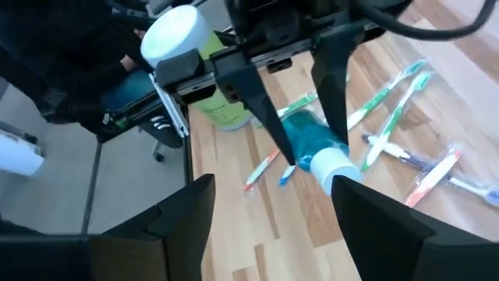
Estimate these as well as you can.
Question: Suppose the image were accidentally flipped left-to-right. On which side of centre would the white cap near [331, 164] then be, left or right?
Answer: Left

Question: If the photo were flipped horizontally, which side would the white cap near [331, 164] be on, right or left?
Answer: Left

